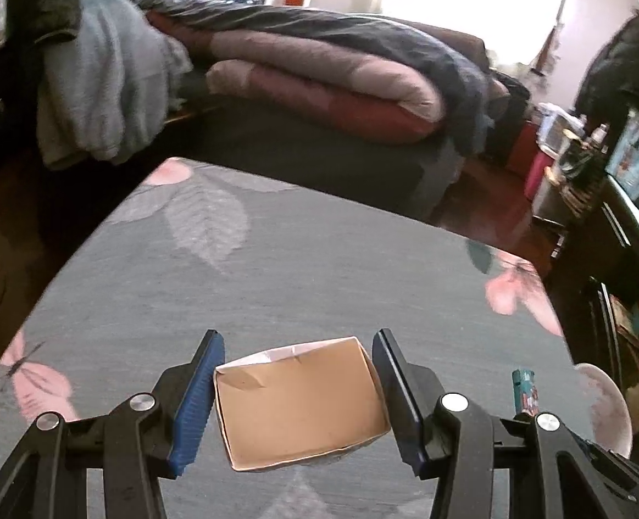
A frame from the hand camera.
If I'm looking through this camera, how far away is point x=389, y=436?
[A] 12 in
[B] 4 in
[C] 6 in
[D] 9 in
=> [D] 9 in
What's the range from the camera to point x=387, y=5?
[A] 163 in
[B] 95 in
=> [B] 95 in
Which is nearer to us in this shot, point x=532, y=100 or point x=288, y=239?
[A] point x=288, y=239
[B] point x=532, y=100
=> [A] point x=288, y=239
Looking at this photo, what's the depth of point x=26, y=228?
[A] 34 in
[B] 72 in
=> [A] 34 in
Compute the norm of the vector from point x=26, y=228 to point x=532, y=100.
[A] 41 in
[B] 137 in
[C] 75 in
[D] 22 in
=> [B] 137 in
